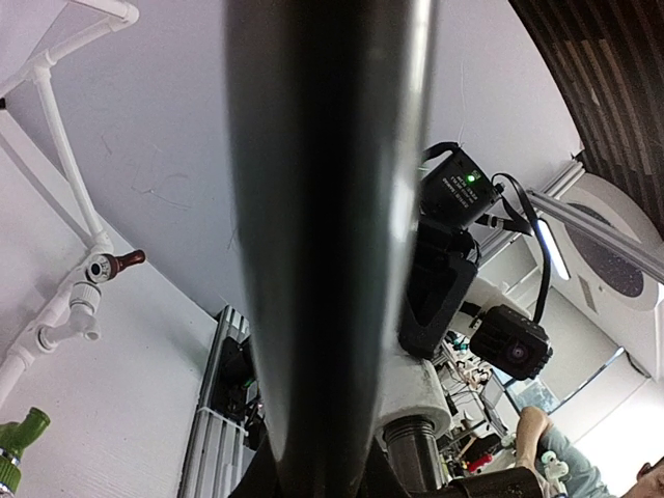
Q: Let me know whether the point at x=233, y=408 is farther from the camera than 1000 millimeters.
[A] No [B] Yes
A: [A] No
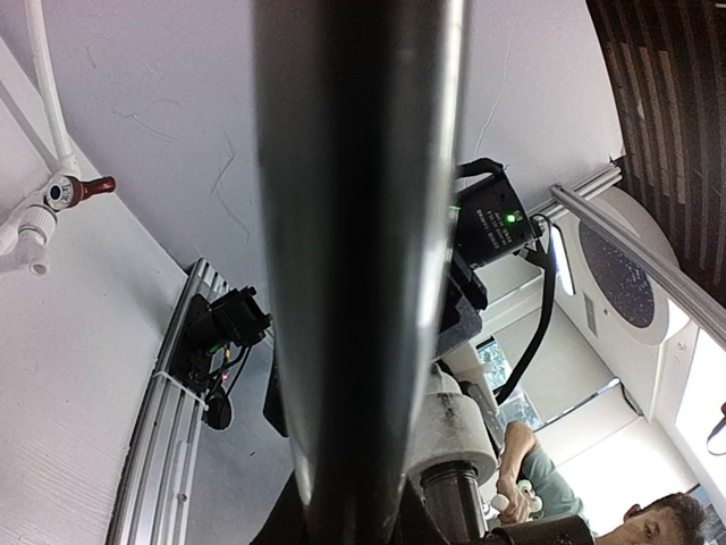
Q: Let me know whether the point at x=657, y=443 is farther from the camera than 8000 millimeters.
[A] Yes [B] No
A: [B] No
